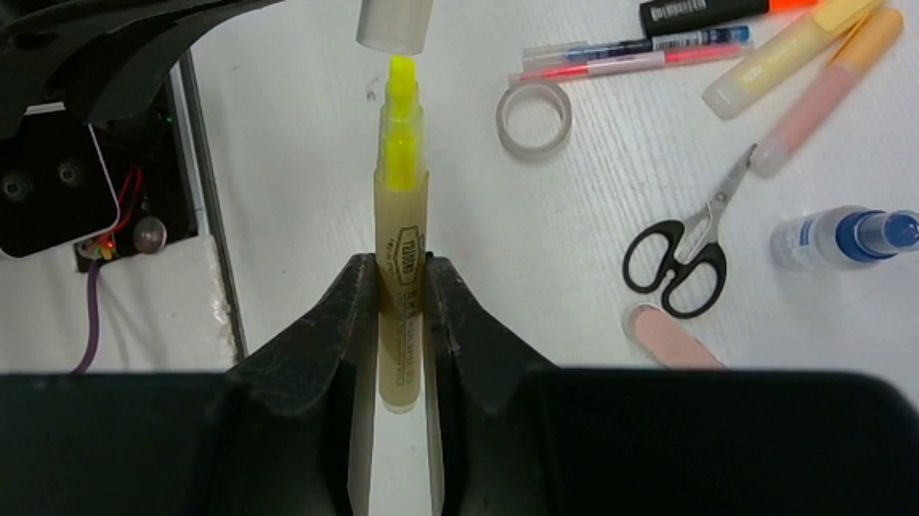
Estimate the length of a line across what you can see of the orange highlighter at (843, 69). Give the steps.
Physical span ≈ 12.0 cm
Edge pixels: (753, 171), (896, 10)
Span in the image = √((896 − 753)² + (171 − 10)²) = 215 px
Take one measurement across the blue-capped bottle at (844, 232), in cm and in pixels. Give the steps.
Physical span ≈ 3.0 cm
Edge pixels: (843, 207), (846, 269)
Span in the image = √((846 − 843)² + (269 − 207)²) = 62 px
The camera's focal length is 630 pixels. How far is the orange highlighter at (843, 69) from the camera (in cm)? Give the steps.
Depth = focal length × physical span / span in the image = 630 × 12.0 / 215 = 35.2 cm
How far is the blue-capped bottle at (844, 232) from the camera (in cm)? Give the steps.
Depth = focal length × physical span / span in the image = 630 × 3.0 / 62 = 30.5 cm
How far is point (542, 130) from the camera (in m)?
0.424
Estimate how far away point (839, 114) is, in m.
0.378
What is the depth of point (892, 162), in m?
0.368
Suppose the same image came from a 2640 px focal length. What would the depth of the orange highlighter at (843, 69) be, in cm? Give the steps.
Depth = focal length × physical span / span in the image = 2640 × 12.0 / 215 = 147.3 cm
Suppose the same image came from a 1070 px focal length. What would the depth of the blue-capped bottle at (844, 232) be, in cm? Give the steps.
Depth = focal length × physical span / span in the image = 1070 × 3.0 / 62 = 51.8 cm
